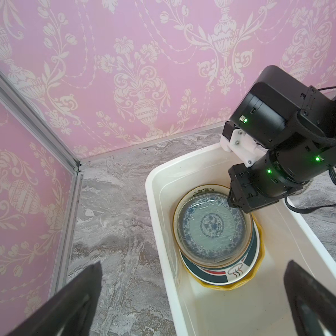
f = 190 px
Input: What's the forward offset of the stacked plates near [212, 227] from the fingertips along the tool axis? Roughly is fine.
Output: 27 cm or so.
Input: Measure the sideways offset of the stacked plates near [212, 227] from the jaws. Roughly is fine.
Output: Should be 5 cm to the right.
